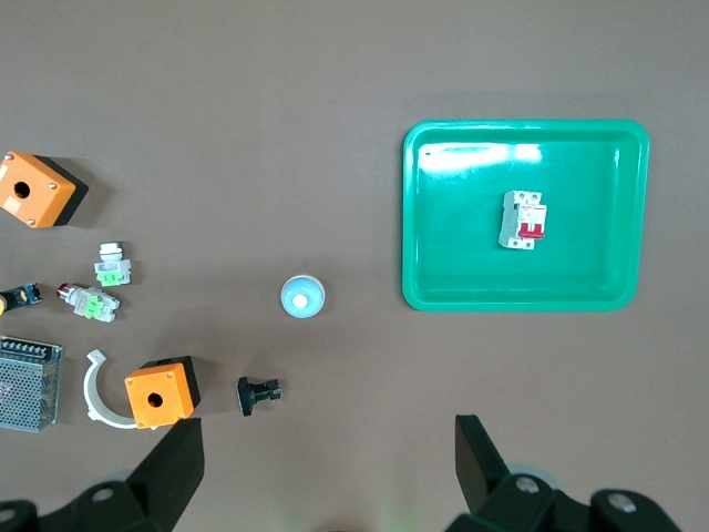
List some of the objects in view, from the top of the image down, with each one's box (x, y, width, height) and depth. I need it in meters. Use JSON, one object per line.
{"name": "green plastic tray", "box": [402, 120, 247, 191], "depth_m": 0.609}
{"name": "orange black box", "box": [0, 152, 89, 76], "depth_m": 0.556}
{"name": "black plastic part", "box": [34, 155, 55, 71], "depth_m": 0.608}
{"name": "white circuit breaker", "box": [499, 191, 48, 59], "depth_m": 0.554}
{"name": "blue white round button", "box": [280, 275, 46, 43], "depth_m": 0.602}
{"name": "metal power supply", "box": [0, 336, 63, 96], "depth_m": 0.623}
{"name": "white curved plastic part", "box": [83, 349, 54, 80], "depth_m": 0.649}
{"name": "black plastic part", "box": [140, 356, 61, 52], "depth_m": 0.647}
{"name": "orange black box", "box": [125, 356, 76, 73], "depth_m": 0.597}
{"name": "black plastic part", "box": [236, 377, 46, 40], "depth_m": 0.638}

